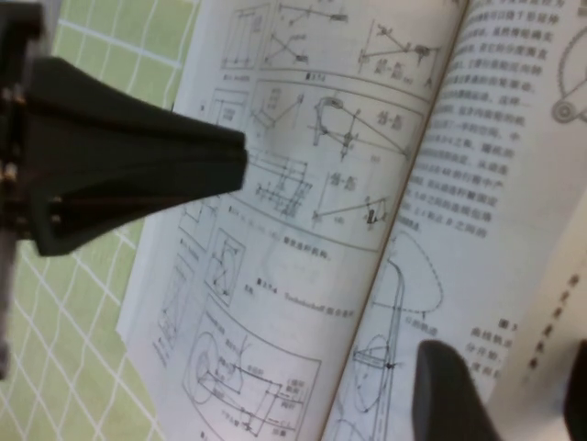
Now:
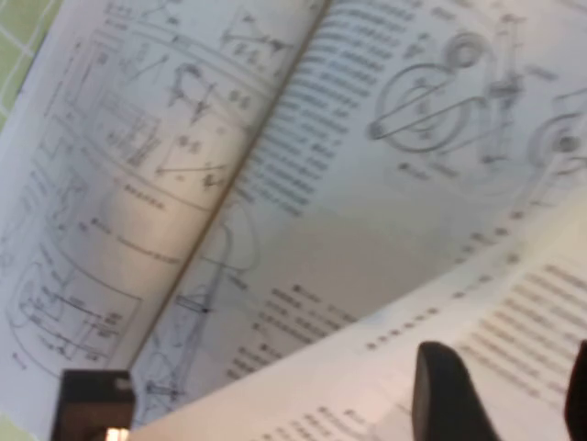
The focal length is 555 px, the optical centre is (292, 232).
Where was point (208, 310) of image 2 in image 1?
[392, 364]
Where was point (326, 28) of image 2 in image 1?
[472, 12]
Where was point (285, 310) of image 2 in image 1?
[494, 352]
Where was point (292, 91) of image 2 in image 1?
[445, 93]
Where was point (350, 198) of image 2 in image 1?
[548, 200]
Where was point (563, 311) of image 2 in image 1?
out of view
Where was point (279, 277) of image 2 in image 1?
[474, 313]
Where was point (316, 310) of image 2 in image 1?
[536, 346]
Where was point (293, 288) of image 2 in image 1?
[500, 325]
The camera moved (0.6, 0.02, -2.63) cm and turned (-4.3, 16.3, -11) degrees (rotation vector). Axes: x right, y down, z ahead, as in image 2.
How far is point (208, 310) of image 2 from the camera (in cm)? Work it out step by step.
In image 1: (392, 364)
Lens distortion: small
Without the rotation = (392, 364) rotated by (4.3, -16.3, 11) degrees = (211, 321)
Disparity in y = 321 - 310 = 11 px
Pixels from centre = 321 - 232 = 89 px
Depth = (focal length · move down - pixels from centre · move ahead) / disparity = (555 · 0.02 - 89 · (-2.63)) / 11 = (11.1 - (-234.07)) / 11 = 245.17 / 11 = 22.3 cm
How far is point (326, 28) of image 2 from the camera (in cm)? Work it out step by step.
In image 1: (472, 12)
Lens distortion: small
Without the rotation = (472, 12) rotated by (4.3, -16.3, 11) degrees = (353, 0)
Disparity in y = 0 - 28 = -28 px
Pixels from centre = 0 - 232 = -232 px
Depth = (focal length · move down - pixels from centre · move ahead) / disparity = (555 · 0.02 - (-232) · (-2.63)) / (-28) = (11.1 - 610.16) / (-28) = -599.06 / (-28) = 21.4 cm
